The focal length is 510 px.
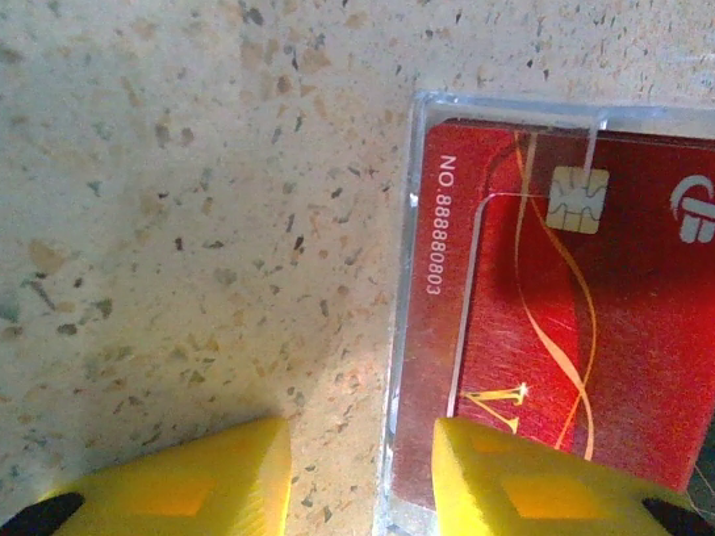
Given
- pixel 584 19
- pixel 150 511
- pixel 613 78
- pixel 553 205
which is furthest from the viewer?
pixel 613 78

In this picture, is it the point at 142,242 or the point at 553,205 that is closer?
the point at 142,242

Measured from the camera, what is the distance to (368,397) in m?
0.109

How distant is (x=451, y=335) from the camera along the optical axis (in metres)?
0.102

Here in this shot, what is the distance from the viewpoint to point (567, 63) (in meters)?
0.125

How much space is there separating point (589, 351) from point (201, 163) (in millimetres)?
72

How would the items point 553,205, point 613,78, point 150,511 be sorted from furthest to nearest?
point 613,78
point 553,205
point 150,511

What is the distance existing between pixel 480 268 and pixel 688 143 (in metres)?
0.038

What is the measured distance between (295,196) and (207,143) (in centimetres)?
1.7

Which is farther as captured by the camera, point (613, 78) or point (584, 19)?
point (613, 78)

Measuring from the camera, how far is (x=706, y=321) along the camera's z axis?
0.269 feet

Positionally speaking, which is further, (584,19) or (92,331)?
(584,19)

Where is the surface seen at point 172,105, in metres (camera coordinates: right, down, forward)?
(-0.023, -0.020, 0.062)

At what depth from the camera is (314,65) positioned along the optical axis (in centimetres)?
7.4

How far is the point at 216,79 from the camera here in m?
0.065

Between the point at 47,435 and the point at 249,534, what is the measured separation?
0.028m

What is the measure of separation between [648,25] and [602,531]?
15.3 cm

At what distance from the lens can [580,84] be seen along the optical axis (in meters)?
0.133

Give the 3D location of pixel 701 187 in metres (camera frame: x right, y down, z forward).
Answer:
(0.052, -0.012, 0.077)

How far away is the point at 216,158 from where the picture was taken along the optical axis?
68mm

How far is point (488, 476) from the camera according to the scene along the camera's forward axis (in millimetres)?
68

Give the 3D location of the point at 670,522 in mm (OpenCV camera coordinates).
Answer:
(35, 29, 58)

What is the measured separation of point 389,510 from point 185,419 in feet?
0.224
